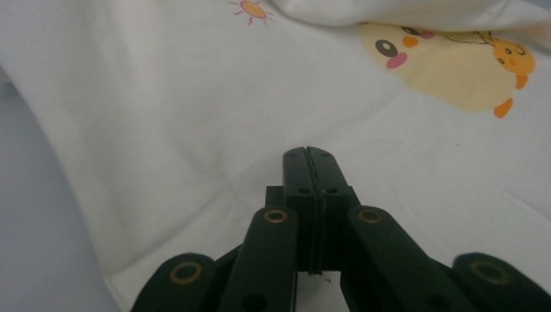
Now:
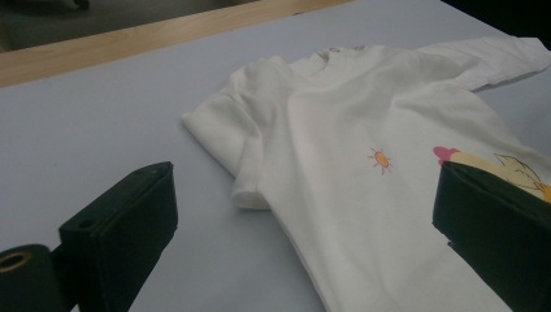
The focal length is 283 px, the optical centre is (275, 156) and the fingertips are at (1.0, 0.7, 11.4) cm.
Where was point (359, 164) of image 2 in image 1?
[210, 9]
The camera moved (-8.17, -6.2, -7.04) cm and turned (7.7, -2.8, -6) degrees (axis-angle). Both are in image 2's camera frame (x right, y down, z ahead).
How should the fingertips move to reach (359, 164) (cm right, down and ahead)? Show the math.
In image 1: (210, 9)
Lens distortion: small
With the camera's turn undone = (210, 9) rotated by (-7.7, 2.8, 6) degrees = (240, 51)
Parallax in x = 240 − 359 = -119 px
Pixels from centre = 240 − 275 = -35 px
Depth = (focal length × move right − pixels from centre × move ahead) / parallax = (283 × (-8.17) − (-35) × (-7.04)) / (-119) = (-2312.11 − 246.4) / (-119) = -2558.51 / (-119) = 21.5 cm
Right of the camera = (x − centre x) × depth / focal length = (359 − 275) × 21.5 / 283 = 6.4 cm
Down from the camera = (y − centre y) × depth / focal length = (164 − 156) × 21.5 / 283 = 0.6 cm
From the fingertips = (right, down, depth) − fingertips = (6.4, 0.6, 21.5) − (1.0, 0.7, 11.4) = (5.4, -0.1, 10.1) cm
Between the fingers? no
